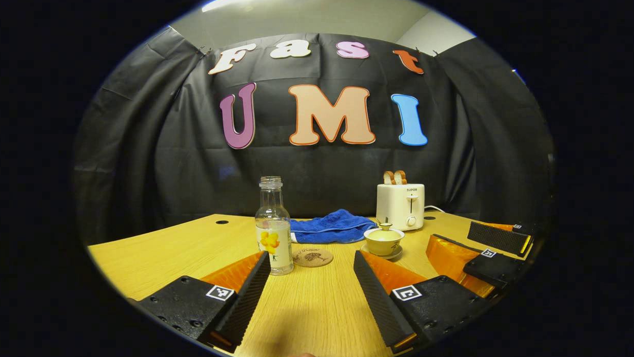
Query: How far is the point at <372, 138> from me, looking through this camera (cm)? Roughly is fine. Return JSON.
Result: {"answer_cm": 62}
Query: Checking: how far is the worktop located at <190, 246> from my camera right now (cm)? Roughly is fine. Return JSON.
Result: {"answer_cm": 31}
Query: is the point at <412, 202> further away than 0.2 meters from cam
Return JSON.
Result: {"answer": true}
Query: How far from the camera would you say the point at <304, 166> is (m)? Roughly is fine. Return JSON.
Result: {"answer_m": 0.64}
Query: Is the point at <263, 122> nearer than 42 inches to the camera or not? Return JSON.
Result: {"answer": true}
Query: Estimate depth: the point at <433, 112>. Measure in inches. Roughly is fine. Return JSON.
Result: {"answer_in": 25}
